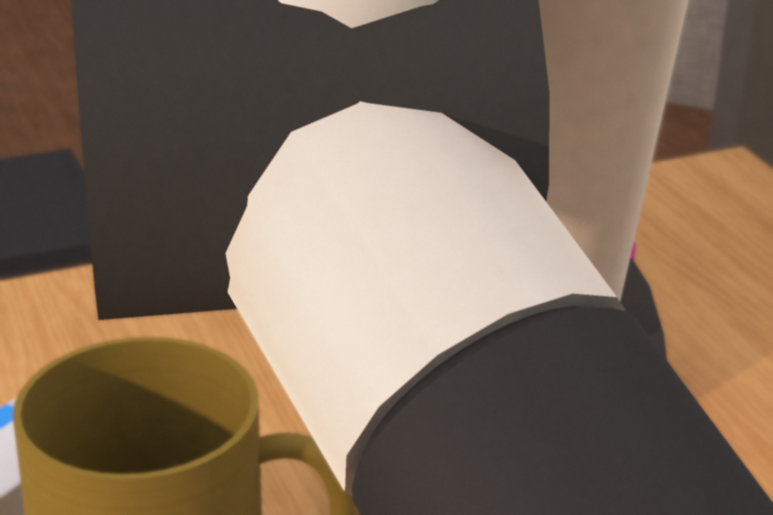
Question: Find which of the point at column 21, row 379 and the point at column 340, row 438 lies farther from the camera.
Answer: the point at column 21, row 379

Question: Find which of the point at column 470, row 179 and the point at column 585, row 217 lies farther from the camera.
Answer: the point at column 585, row 217

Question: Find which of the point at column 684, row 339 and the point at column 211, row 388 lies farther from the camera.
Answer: the point at column 684, row 339

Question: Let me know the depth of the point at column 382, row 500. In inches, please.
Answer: roughly 9.5 inches

